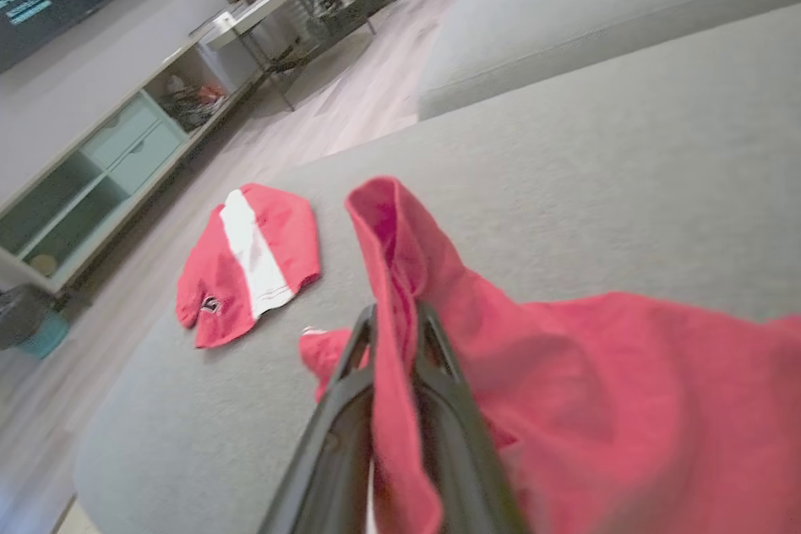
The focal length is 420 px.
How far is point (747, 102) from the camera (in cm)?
24.9
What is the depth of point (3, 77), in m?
1.878
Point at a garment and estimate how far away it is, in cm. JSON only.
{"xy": [253, 259], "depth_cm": 39.5}
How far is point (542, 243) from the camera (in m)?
0.258
